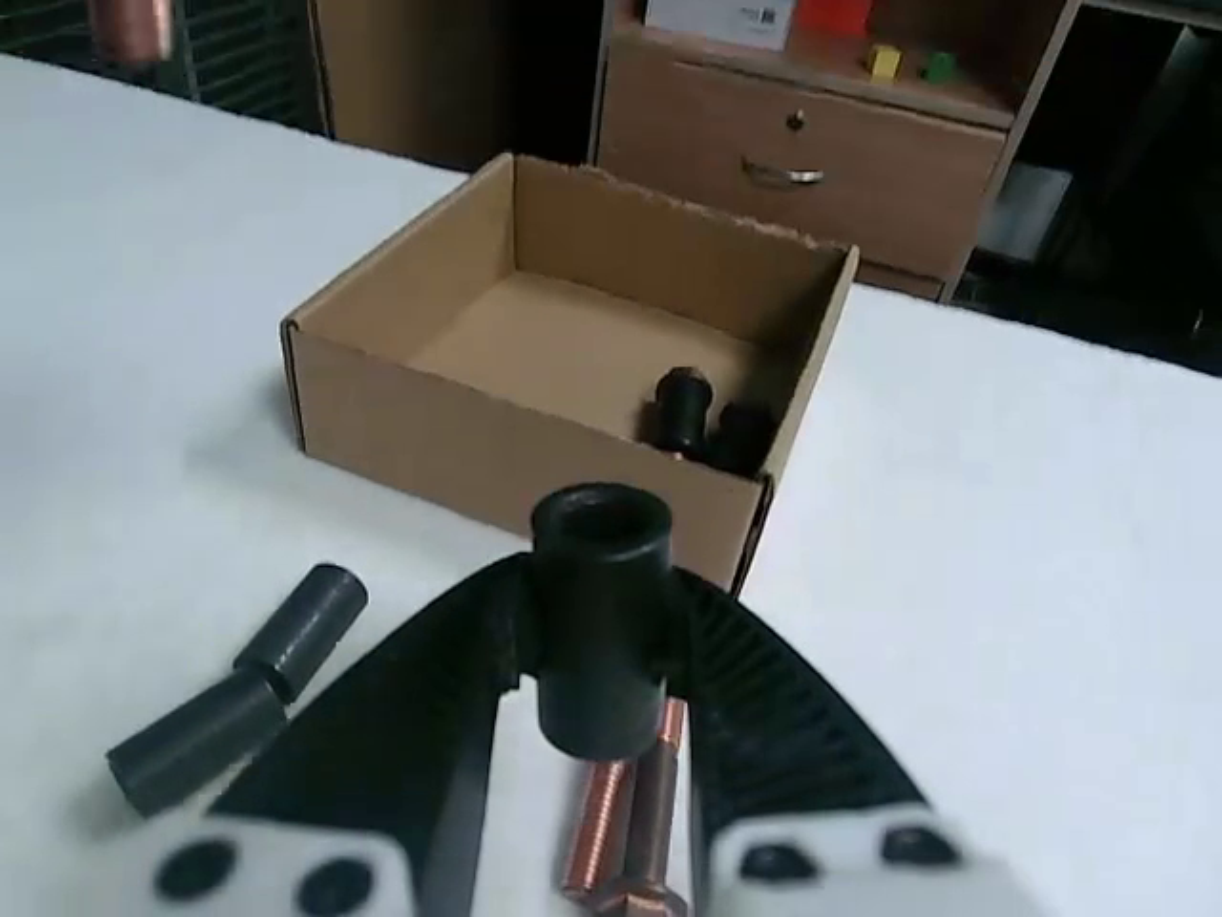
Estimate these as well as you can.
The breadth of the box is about 0.15 meters.
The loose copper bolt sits 0.20 meters from the camera.
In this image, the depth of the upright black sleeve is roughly 0.12 meters.
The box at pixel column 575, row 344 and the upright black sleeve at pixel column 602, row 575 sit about 0.25 meters from each other.
